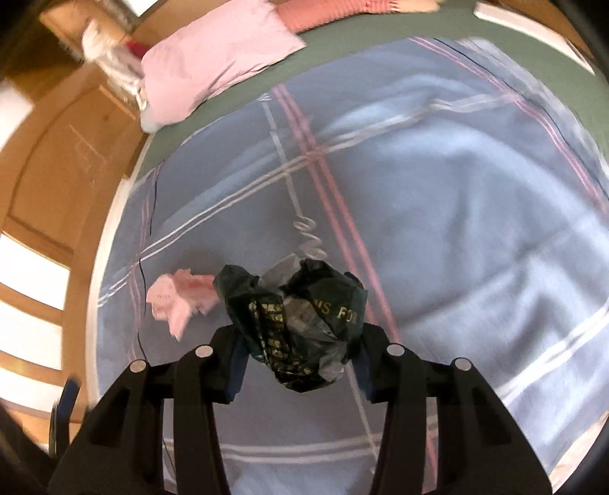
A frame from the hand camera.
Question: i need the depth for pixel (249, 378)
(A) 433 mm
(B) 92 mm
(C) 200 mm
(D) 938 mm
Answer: C

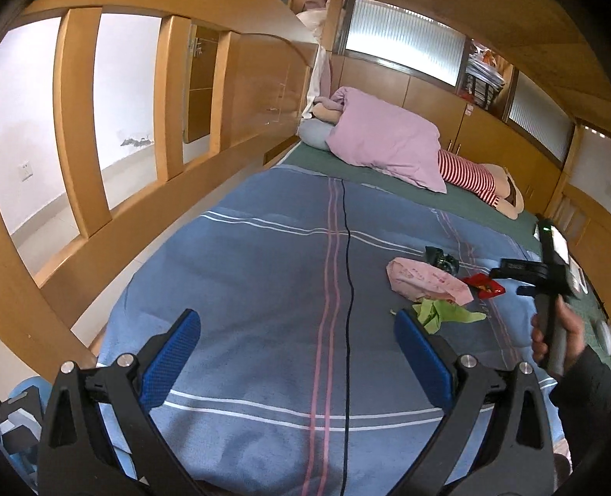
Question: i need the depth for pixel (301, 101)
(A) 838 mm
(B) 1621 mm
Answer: A

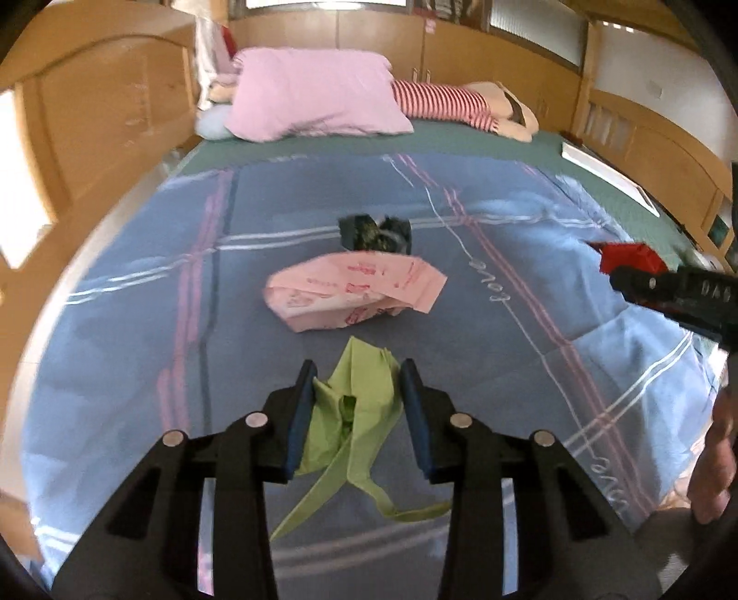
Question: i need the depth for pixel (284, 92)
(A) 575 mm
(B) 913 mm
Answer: A

